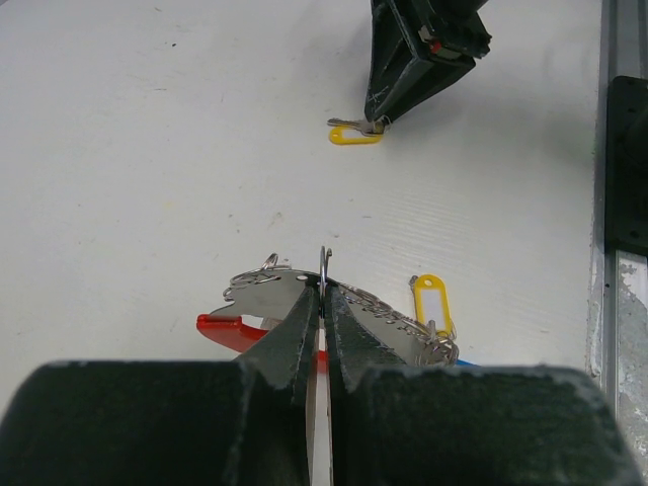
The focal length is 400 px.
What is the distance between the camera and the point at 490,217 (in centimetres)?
31.1

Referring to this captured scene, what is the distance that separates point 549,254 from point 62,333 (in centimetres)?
35.7

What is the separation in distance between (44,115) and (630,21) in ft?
2.05

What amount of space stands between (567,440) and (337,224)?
28.5 cm

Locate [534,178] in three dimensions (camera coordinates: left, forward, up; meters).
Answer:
(-0.174, 0.328, 0.057)

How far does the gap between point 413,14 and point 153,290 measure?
0.28 meters

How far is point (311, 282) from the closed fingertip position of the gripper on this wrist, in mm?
7

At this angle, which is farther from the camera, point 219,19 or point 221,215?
point 219,19

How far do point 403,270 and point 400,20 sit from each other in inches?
7.15

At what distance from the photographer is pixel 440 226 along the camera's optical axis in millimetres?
308

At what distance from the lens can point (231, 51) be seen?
1.420 feet

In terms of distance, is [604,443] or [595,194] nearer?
[604,443]

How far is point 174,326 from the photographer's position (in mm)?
277

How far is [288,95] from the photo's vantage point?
1.285ft

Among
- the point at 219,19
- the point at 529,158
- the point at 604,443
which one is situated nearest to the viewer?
the point at 604,443

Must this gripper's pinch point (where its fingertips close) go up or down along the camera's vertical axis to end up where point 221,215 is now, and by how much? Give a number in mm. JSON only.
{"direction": "up", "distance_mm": 44}

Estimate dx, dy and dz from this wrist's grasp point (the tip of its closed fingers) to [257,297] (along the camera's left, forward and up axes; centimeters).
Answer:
(2.7, 1.3, -0.2)

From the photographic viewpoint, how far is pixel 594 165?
0.33 m

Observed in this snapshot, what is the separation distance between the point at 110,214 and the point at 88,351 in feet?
0.38

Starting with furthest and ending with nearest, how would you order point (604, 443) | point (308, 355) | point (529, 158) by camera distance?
point (529, 158) → point (308, 355) → point (604, 443)

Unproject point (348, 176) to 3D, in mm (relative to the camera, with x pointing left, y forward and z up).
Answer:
(-21, 337, 60)

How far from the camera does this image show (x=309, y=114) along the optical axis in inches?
14.81

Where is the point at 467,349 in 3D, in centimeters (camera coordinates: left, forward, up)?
(-9.4, 26.0, -6.7)

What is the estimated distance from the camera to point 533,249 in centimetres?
29.5

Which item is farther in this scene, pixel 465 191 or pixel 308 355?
pixel 465 191

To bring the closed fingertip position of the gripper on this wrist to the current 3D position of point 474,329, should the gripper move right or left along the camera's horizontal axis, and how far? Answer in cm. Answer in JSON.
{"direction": "right", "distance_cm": 10.1}

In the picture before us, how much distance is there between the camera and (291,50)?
0.43 meters
